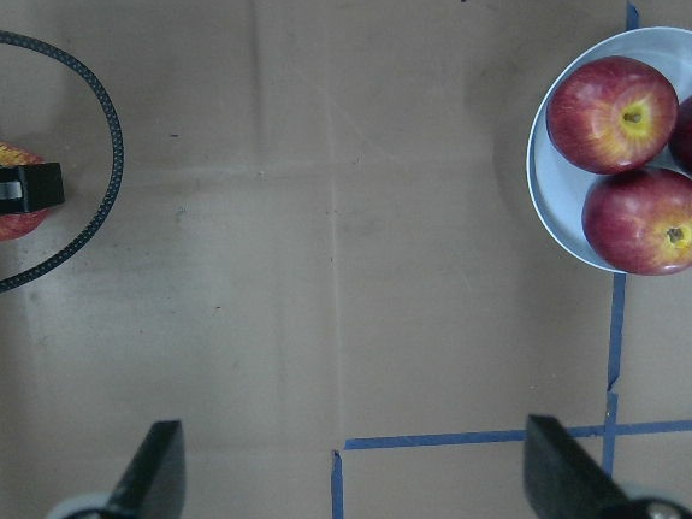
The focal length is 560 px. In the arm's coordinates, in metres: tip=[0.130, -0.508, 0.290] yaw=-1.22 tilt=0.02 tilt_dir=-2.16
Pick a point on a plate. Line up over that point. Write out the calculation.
Plate: pixel (560, 187)
Spot straight below the gripper: (322, 259)
Error right in the image ~ 0.186 m
Error up in the image ~ 0.054 m
Image right, in the arm's axes = (cos(yaw), sin(yaw)) = (cos(-1.22), sin(-1.22)) = (0.344, -0.939)
Image up, in the arm's axes = (-sin(yaw), cos(yaw)) = (0.939, 0.344)
Move = error right * image right + error up * image up = 0.186 * (0.344, -0.939) + 0.054 * (0.939, 0.344) = (0.115, -0.156) m
New position = tip + move = (0.130, -0.508) + (0.115, -0.156) = (0.245, -0.664) m
Length of the move = sqrt(0.115**2 + (-0.156)**2) = 0.194 m
Lined up to begin with (within 0.02 m)? 0.194 >= 0.02, so no
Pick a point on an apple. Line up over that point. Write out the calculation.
Apple: pixel (610, 116)
Spot straight below the gripper: (322, 259)
Error right in the image ~ 0.187 m
Error up in the image ~ 0.103 m
Image right, in the arm's axes = (cos(yaw), sin(yaw)) = (cos(-1.22), sin(-1.22)) = (0.344, -0.939)
Image up, in the arm's axes = (-sin(yaw), cos(yaw)) = (0.939, 0.344)
Move = error right * image right + error up * image up = 0.187 * (0.344, -0.939) + 0.103 * (0.939, 0.344) = (0.161, -0.140) m
New position = tip + move = (0.130, -0.508) + (0.161, -0.140) = (0.291, -0.648) m
Length of the move = sqrt(0.161**2 + (-0.140)**2) = 0.213 m
Lined up to begin with (within 0.02 m)? 0.213 >= 0.02, so no
